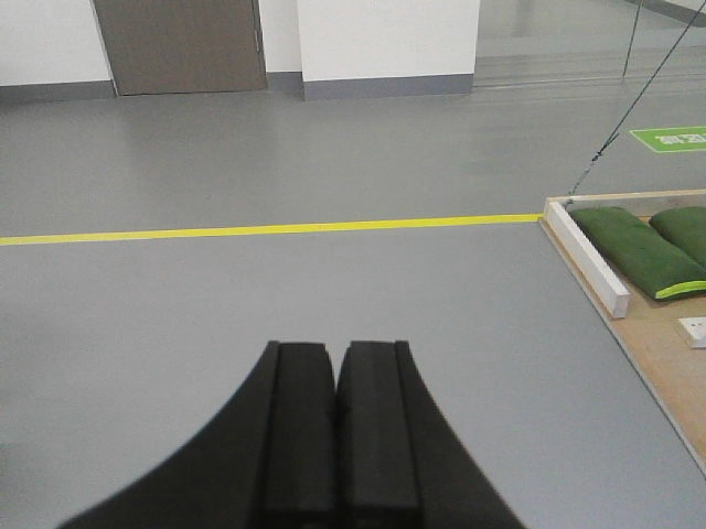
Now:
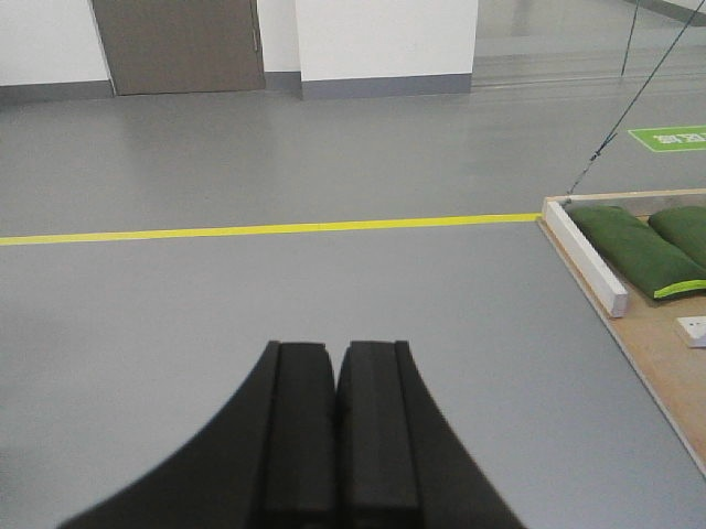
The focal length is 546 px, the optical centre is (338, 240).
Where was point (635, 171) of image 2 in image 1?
[637, 171]
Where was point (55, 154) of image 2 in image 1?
[57, 154]
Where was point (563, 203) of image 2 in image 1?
[564, 203]
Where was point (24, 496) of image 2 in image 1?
[27, 495]
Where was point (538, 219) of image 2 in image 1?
[540, 220]
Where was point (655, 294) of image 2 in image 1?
[657, 295]
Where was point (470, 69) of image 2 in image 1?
[472, 70]
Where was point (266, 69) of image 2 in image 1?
[268, 70]
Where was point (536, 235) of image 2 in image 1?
[538, 235]
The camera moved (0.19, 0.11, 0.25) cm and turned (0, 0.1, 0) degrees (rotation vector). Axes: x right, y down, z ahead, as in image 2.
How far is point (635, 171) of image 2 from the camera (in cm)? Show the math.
Match in image 1: (637, 171)
Lens distortion: small
Without the rotation = (637, 171) rotated by (0, -0.1, 0) degrees = (636, 171)
Parallax in x = 636 - 635 = 1 px, too small to triangulate
Depth by eye ≈ 218.0 cm
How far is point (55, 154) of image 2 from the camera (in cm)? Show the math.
Match in image 1: (57, 154)
Lens distortion: small
Without the rotation = (57, 154) rotated by (0, -0.1, 0) degrees = (56, 154)
Parallax in x = 56 - 55 = 1 px, too small to triangulate
Depth by eye ≈ 262.2 cm
